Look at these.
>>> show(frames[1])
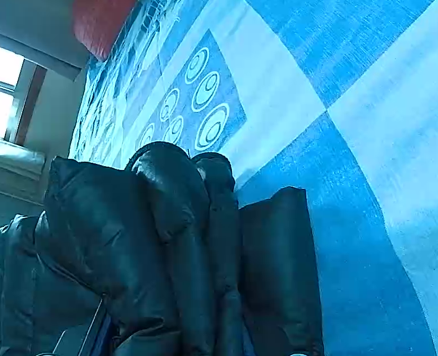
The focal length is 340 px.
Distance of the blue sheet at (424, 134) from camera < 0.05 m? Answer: No
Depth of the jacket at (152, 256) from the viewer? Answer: 0.10 m
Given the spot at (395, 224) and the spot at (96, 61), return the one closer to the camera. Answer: The spot at (395, 224)
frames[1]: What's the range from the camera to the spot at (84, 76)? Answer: 1.74 m
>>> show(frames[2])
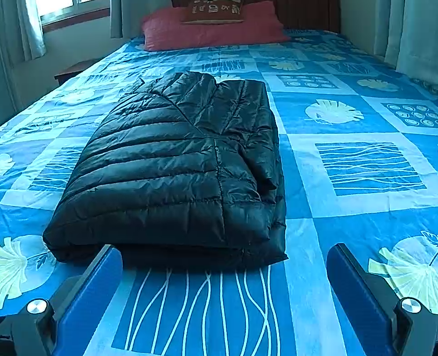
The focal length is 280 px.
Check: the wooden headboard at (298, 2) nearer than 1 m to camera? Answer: No
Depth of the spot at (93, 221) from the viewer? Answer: 0.25 m
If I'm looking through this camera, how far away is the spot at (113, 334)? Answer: 0.22 m
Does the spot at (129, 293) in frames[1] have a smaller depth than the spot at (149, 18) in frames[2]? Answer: Yes
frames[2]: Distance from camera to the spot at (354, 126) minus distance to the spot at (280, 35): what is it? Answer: -0.89 m
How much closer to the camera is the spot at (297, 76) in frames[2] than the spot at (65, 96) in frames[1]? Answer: 1.01 m
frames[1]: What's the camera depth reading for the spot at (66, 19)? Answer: 1.43 m
